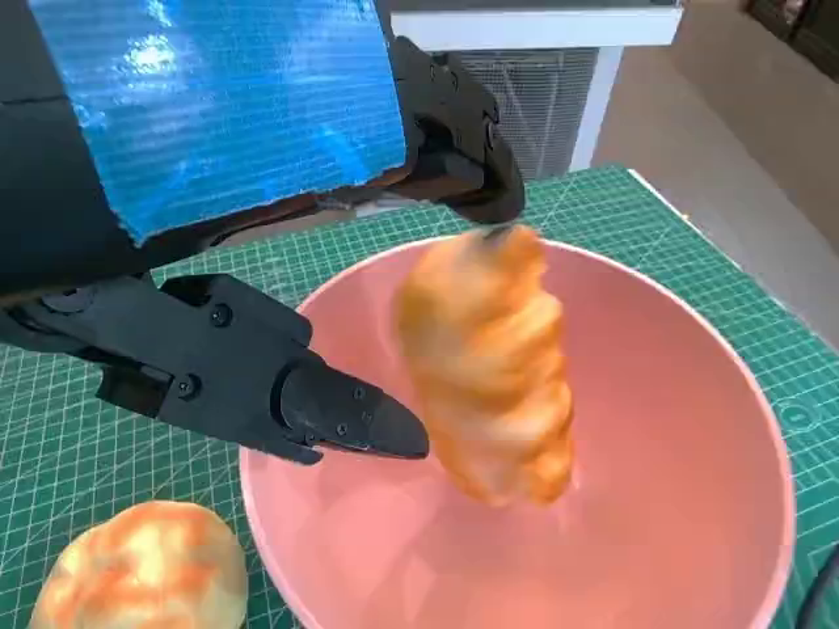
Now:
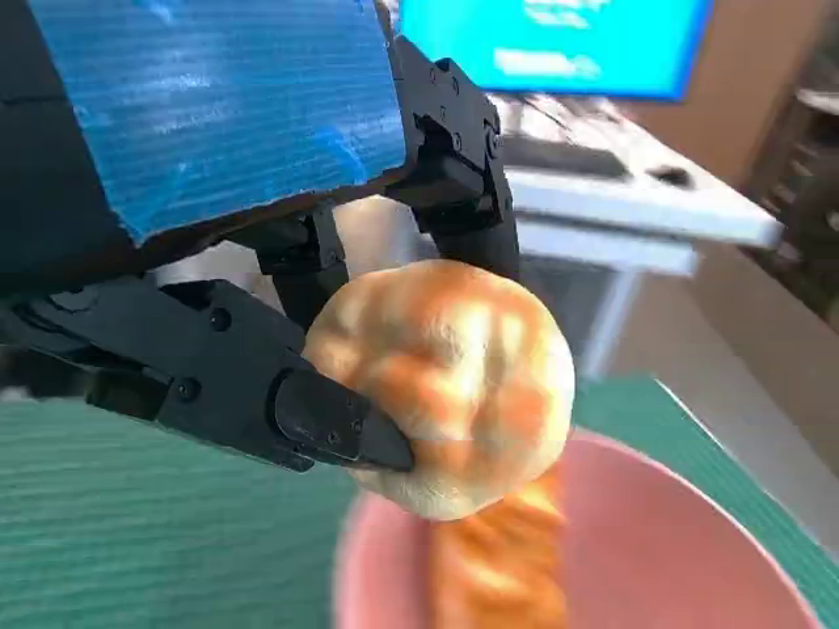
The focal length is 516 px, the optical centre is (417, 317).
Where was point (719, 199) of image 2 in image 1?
out of view
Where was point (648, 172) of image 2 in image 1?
out of view
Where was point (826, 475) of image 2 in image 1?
[819, 244]
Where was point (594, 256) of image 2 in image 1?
[567, 41]
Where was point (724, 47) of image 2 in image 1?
out of view
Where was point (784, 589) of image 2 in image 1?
[732, 363]
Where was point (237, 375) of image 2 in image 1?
on the gripper
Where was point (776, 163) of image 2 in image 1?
out of view
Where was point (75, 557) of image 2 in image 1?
[33, 445]
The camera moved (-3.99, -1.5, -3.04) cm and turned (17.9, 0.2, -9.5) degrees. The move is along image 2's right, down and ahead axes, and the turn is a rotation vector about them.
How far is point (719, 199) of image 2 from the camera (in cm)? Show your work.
Match in image 1: out of view, so can't triangulate
Depth ~ 95.9 cm
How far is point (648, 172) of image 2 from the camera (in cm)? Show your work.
Match in image 1: out of view, so can't triangulate
Depth ~ 106.5 cm
